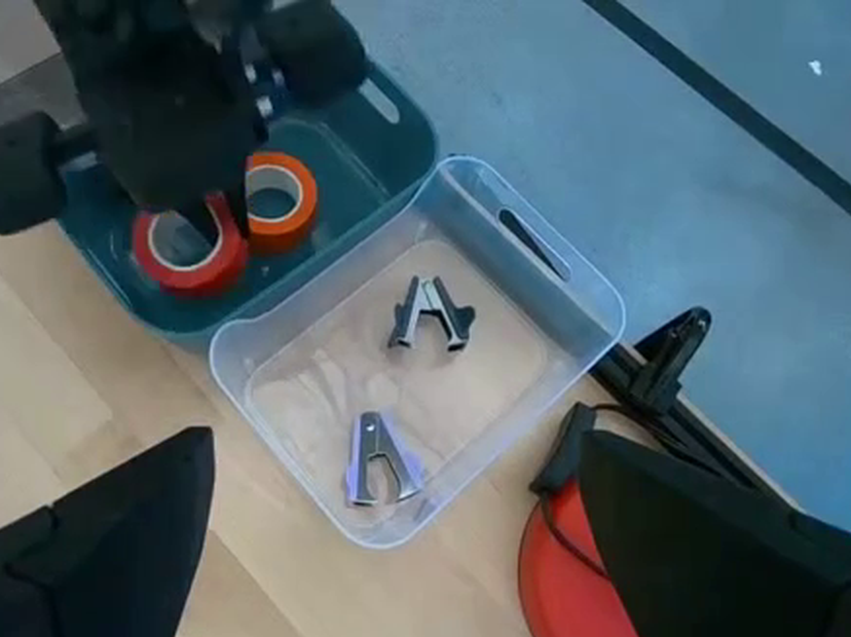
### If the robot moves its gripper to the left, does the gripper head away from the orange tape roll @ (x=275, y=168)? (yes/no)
no

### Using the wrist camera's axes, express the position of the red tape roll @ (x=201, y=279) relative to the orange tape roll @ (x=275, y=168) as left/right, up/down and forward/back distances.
left by 3.8 centimetres, then down by 7.6 centimetres, then back by 4.2 centimetres

